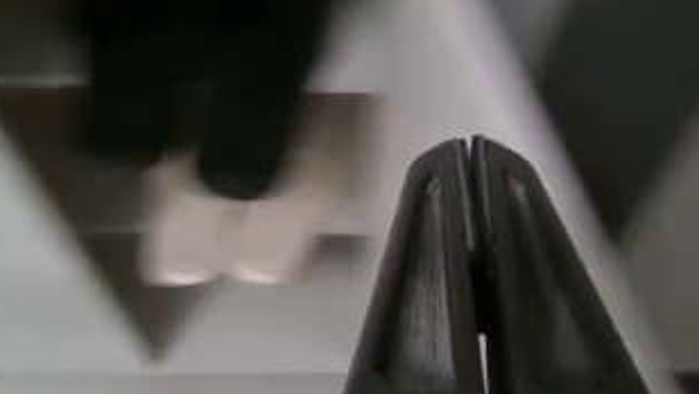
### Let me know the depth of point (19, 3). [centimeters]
About 57.9 cm.

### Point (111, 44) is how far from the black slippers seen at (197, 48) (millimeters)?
About 60 mm.

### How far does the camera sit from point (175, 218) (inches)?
About 28.3 in.

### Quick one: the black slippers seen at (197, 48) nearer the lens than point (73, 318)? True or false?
True.

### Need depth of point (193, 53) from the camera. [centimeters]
About 54.7 cm.

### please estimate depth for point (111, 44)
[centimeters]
About 54.5 cm.

